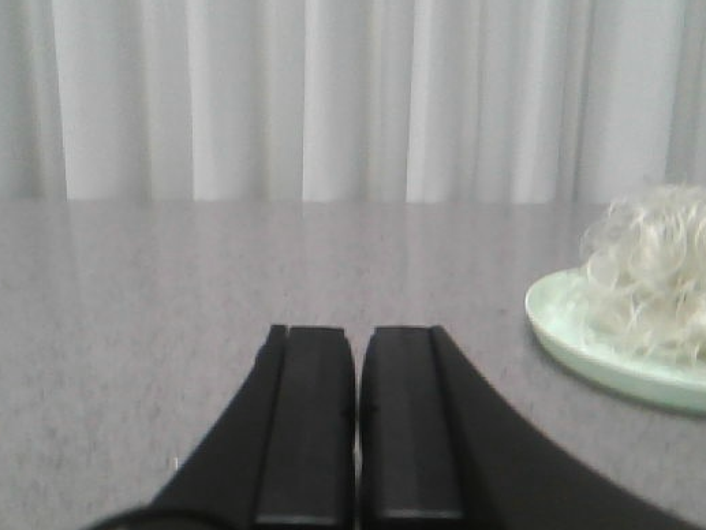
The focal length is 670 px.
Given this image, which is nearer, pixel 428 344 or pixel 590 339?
pixel 428 344

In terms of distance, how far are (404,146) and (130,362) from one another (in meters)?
0.475

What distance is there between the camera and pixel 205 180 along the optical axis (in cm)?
80.8

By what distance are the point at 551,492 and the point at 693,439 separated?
0.303 metres

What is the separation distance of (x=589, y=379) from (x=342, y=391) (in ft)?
1.049

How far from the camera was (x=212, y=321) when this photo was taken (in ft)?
1.534

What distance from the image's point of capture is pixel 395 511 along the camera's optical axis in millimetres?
78

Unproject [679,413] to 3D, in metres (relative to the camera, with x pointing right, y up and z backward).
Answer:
(0.169, -0.076, -0.354)

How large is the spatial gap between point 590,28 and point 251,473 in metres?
0.800

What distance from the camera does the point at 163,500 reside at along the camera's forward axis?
2.88 inches

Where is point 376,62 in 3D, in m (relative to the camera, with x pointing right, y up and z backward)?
(0.027, 0.236, -0.766)

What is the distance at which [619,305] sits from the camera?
404mm

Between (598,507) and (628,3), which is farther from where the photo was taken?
(628,3)

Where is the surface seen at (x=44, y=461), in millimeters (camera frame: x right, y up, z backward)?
(-141, -89, -318)

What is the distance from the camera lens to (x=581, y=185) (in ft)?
2.691

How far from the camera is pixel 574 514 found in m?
0.067

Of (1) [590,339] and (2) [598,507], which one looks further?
(1) [590,339]

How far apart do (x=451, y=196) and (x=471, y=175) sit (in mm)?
43

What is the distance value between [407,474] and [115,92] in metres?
0.791

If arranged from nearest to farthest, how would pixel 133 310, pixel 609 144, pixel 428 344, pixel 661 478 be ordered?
pixel 428 344
pixel 661 478
pixel 133 310
pixel 609 144

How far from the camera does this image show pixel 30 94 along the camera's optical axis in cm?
80.7

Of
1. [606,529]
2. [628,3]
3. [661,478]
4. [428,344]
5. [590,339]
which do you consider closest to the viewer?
[606,529]

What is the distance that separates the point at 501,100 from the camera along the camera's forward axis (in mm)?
791
